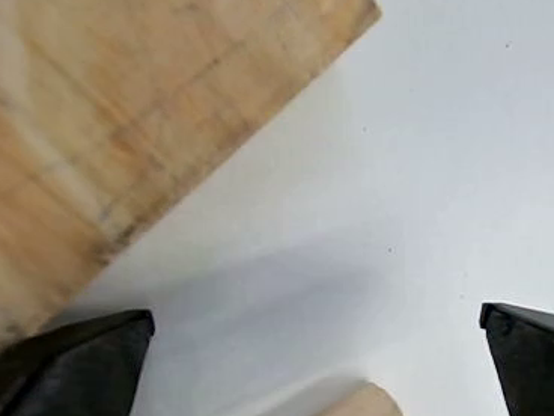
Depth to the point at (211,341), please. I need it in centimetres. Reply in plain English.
The camera sees the point at (211,341) at a depth of 10.2 centimetres.

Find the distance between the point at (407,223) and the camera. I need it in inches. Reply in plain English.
Looking through the camera, the point at (407,223) is about 4.5 inches away.

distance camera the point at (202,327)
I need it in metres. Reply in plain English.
Measured from the camera, the point at (202,327) is 0.102 metres away.

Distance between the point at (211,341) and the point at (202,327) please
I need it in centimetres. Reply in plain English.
distance from the point at (211,341) to the point at (202,327) is roughly 0.4 centimetres

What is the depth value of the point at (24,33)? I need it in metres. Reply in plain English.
Looking through the camera, the point at (24,33) is about 0.075 metres away.

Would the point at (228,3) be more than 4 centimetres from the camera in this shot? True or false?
True.

